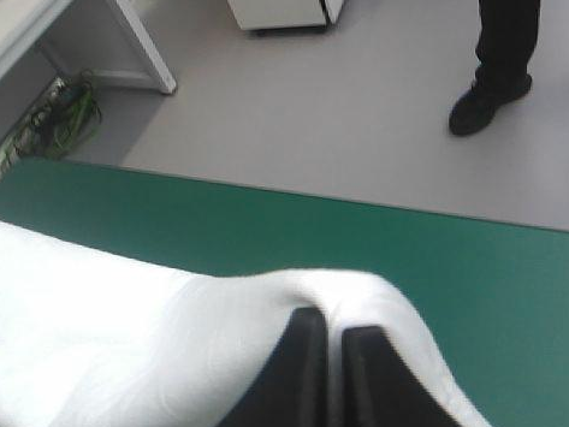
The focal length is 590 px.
**Question:** What's the distance to the table at (564, 330) from the camera position (metres)? Answer in a sentence.
**Answer:** The distance between the lens and the table at (564, 330) is 0.50 meters.

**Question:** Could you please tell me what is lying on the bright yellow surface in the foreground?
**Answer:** The surface in the foreground is actually dark green, and a white, cloth-like item is lying on it.

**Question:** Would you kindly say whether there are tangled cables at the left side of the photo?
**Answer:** Yes, there is a tangle of cables at the left side.

**Question:** Where along the depth axis is point (371, 107), counting from the camera (metres)? Tell me briefly.
**Answer:** The camera is separated from point (371, 107) by 1.91 meters.

**Question:** point (546, 334) or point (310, 264) nearer to camera
Answer in a sentence.
**Answer:** Of point (546, 334) and point (310, 264), the lower depth value goes to point (546, 334).

**Question:** Point (501, 0) or point (307, 53), farther from camera? Answer in a sentence.
**Answer:** Of the pair point (501, 0) and point (307, 53), the one farther out is point (307, 53).

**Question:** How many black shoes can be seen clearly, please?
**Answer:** One black shoe.

